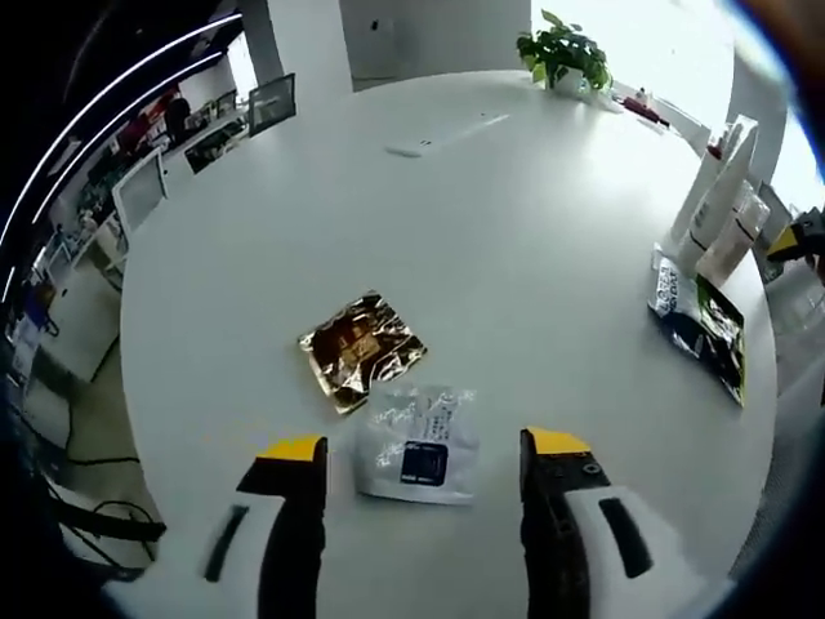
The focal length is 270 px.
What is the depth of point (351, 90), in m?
2.125
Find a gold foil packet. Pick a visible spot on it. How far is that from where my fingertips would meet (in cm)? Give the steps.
Where the fingertips would meet: at (412, 414), depth ≈ 12.4 cm
Gold foil packet: at (365, 344), depth ≈ 16.2 cm
Ahead = object depth - fingertip depth = 16.2 - 12.4 = 3.8 cm
Right of the fingertips ≈ -2.9 cm
Down from the fingertips ≈ -2.9 cm
Total distance = √(ahead² + right² + down²) = √(3.8² + (-2.9)² + (-2.9)²) = 5.6 cm
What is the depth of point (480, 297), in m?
0.177
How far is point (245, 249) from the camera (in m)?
0.234
